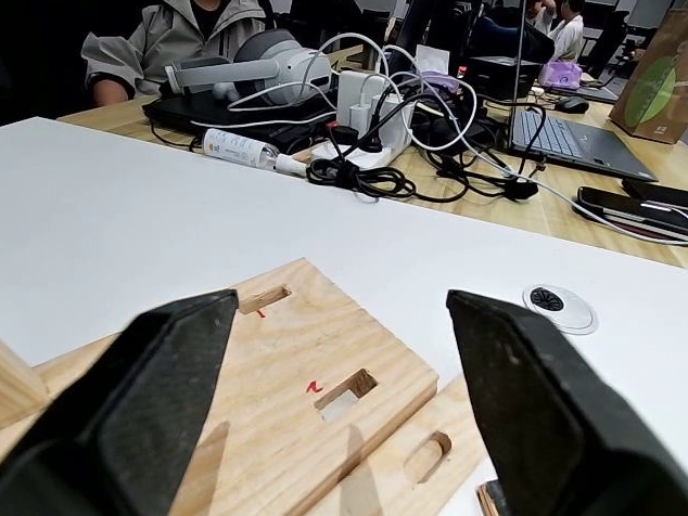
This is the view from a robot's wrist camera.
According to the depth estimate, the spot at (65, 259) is 10.7 inches from the camera.
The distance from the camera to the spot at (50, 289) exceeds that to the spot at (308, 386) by 2.5 inches.
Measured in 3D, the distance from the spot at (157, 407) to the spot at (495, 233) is 14.8 inches.
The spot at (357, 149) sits 19.3 inches from the camera.
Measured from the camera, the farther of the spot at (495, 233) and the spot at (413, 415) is the spot at (495, 233).
